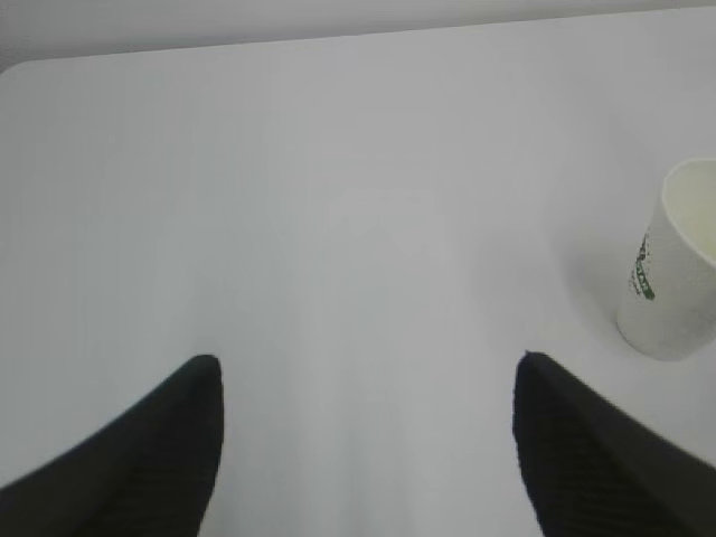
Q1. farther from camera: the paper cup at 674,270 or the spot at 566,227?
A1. spot at 566,227

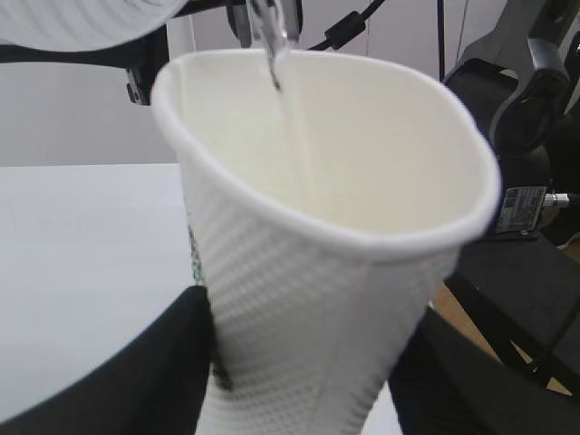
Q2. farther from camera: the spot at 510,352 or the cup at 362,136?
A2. spot at 510,352

